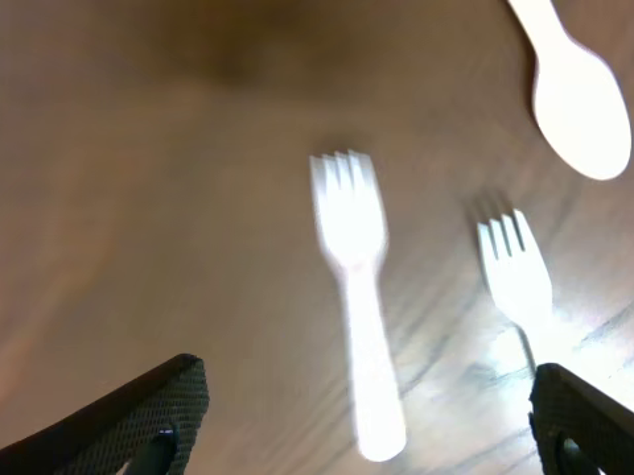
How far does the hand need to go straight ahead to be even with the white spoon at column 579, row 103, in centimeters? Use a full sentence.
Depth-wise, along the approach, the white spoon at column 579, row 103 lies in front of the fingers by 11.4 cm.
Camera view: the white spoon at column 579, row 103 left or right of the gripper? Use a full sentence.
In this image, the white spoon at column 579, row 103 sits on the gripper's right.
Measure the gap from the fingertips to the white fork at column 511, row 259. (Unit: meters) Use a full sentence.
From the end effector fingertips to the white fork at column 511, row 259 it is 0.125 m.
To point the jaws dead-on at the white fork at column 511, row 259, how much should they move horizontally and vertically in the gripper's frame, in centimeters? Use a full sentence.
It's 6.6 cm right and 2.1 cm down in the gripper's frame.
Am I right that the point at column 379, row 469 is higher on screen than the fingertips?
No.
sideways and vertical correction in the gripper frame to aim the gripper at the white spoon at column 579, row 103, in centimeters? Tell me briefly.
The gripper should go 8.9 cm right and 4.7 cm up.
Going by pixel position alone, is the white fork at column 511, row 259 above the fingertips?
Yes.
